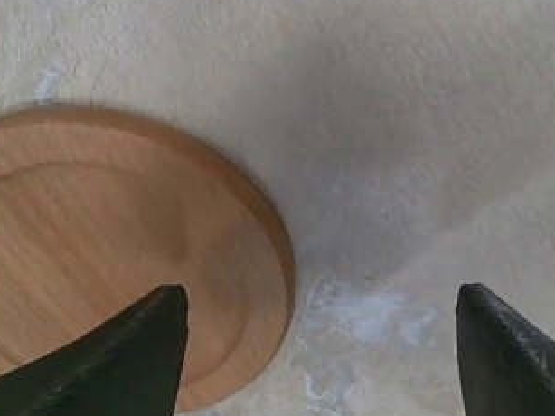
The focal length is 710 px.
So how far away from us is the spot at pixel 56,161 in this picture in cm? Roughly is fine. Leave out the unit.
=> 15
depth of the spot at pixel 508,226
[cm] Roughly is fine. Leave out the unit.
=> 16
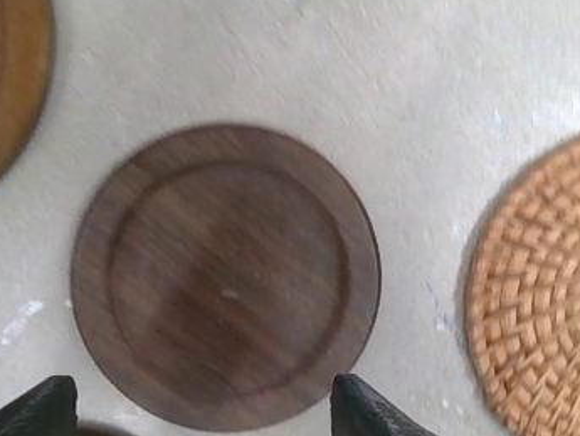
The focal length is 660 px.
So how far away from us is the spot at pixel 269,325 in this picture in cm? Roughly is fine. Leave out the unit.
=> 19
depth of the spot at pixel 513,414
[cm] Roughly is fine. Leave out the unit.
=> 20
